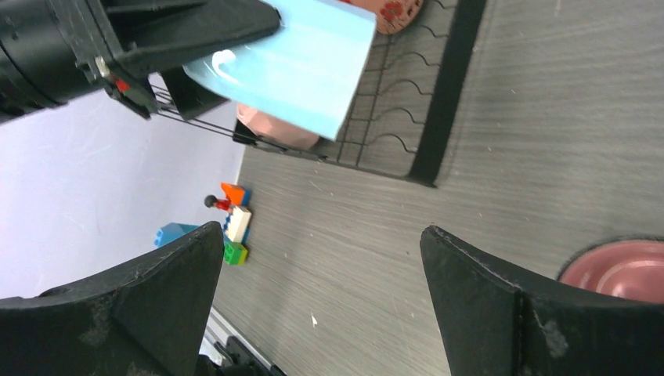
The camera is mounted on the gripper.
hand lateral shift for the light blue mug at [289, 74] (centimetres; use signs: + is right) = -1.8
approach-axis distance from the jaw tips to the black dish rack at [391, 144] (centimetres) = 24.5
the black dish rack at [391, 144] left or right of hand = right
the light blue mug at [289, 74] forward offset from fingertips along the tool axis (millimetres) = 88
